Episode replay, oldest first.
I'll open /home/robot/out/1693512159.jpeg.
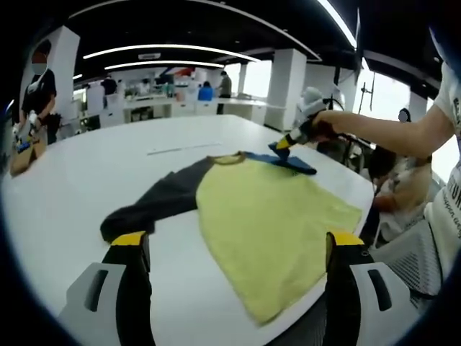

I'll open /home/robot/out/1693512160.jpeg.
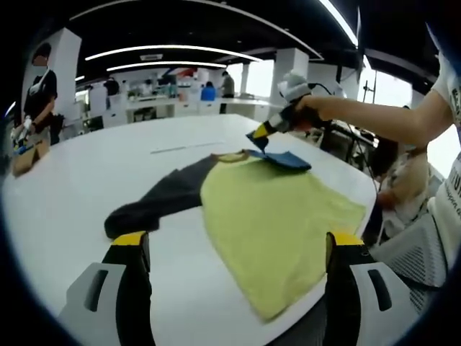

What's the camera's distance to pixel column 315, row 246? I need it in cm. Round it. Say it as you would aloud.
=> Twenty-one centimetres
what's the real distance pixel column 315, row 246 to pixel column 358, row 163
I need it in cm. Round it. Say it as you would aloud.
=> Two hundred seventeen centimetres
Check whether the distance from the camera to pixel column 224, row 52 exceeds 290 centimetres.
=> Yes
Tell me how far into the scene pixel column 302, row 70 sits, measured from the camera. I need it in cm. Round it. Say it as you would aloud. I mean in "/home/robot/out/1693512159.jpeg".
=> Three hundred sixty-four centimetres
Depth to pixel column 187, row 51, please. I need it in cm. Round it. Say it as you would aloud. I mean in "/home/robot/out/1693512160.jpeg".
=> Four hundred forty-nine centimetres
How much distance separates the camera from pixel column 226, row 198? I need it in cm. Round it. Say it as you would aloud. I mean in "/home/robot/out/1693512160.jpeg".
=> Thirty-one centimetres
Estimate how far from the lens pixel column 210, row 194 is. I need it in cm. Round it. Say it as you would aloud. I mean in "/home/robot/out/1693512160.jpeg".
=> Thirty-one centimetres
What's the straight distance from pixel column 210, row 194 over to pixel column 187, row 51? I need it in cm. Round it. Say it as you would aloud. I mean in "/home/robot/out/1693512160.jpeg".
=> Six hundred sixty-one centimetres
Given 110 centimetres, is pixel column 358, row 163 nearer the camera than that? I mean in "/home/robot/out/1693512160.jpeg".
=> No
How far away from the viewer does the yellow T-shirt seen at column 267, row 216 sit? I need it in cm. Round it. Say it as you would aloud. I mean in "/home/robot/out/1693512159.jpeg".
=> Twenty-nine centimetres
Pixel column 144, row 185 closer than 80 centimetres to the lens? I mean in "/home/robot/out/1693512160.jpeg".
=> Yes
